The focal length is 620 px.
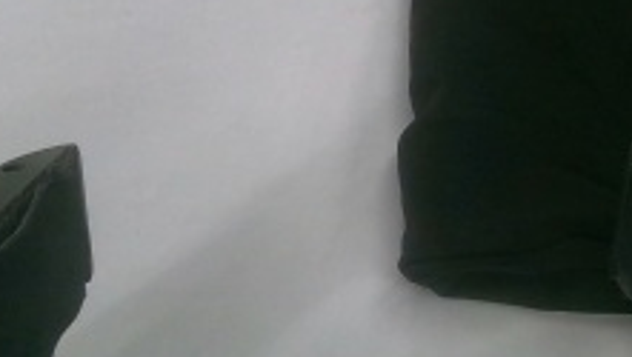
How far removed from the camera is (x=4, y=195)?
0.074 meters

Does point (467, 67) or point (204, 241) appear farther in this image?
point (467, 67)

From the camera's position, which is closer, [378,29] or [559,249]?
[559,249]

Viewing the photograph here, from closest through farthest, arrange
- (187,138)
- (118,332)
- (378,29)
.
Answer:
(118,332) < (187,138) < (378,29)

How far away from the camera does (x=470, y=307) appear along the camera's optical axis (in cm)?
14.8

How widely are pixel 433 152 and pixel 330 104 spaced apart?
3.0 cm

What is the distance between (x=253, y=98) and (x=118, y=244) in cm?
5.0

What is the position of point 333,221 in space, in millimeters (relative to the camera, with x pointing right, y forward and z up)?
(4, 151, -10)

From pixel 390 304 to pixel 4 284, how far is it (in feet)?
0.309

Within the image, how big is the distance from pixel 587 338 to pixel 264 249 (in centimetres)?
7.9

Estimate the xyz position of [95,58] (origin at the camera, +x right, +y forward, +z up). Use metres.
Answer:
(-0.057, 0.157, 0.031)

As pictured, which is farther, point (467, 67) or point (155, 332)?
point (467, 67)

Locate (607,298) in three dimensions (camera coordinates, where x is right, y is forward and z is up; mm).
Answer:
(67, 148, -27)

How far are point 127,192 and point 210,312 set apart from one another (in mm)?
34

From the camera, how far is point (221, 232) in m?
0.145

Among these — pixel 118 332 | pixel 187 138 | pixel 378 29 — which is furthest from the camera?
pixel 378 29

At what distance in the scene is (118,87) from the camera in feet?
0.508

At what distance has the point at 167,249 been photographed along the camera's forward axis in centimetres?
14.1

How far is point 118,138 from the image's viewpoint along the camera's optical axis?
14.9cm

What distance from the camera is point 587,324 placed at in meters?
0.151

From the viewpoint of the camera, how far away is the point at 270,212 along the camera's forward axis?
14.9 cm

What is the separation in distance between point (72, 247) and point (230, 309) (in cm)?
5.5

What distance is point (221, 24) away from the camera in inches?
6.62
